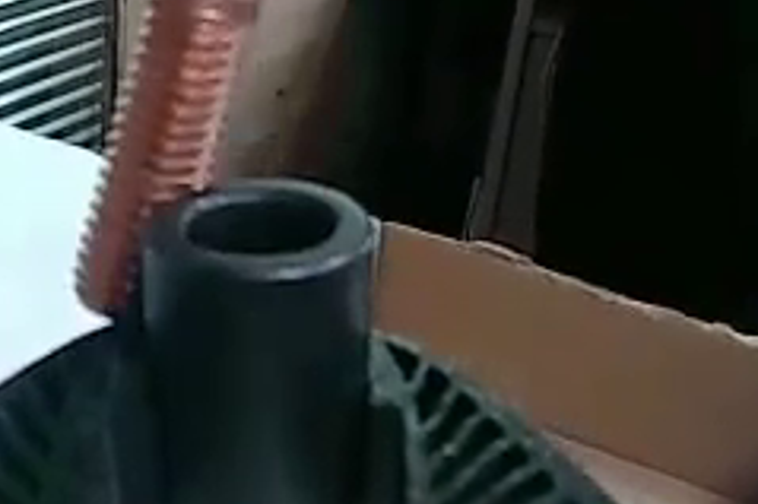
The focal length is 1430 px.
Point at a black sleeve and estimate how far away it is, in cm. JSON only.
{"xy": [255, 407], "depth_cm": 13.1}
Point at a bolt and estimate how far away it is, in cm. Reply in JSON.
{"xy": [191, 26], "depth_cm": 13.0}
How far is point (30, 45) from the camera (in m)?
1.137
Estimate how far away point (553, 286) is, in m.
0.414
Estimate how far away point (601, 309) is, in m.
0.409
